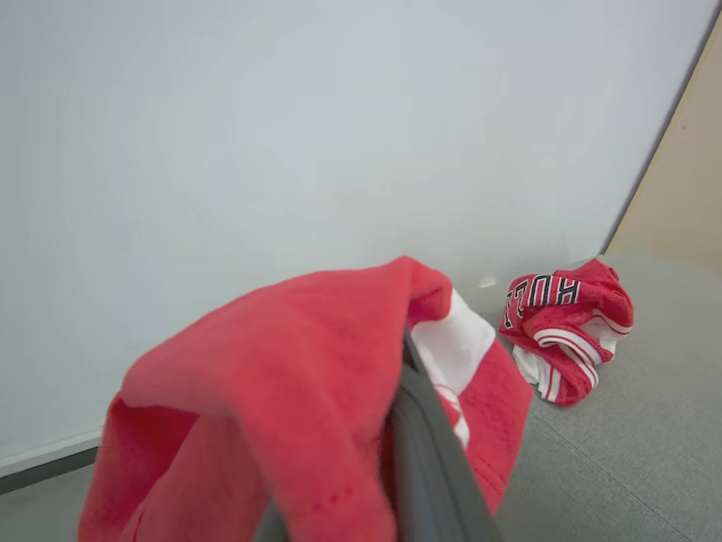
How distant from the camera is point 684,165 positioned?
1230mm

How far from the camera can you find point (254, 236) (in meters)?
0.60

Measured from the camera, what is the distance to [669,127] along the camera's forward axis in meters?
1.28

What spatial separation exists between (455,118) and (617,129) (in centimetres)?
77.7

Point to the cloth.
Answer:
[286, 391]

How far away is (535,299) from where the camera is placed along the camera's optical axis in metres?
0.46

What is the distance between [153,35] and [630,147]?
148.4 centimetres

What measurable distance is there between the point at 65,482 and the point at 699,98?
1969 millimetres

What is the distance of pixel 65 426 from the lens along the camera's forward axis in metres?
0.55

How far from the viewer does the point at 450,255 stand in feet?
3.13

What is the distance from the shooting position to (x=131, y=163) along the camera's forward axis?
18.01 inches

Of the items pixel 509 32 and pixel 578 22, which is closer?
pixel 509 32

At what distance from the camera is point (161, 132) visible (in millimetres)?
462

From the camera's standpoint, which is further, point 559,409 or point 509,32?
point 509,32

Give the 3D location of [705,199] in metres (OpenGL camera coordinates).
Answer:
(1.142, 0.237, -1.176)

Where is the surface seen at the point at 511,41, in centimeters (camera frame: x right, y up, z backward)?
(30.0, 45.6, -73.3)

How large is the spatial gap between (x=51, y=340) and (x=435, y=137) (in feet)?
2.36

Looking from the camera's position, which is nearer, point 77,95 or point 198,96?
point 77,95
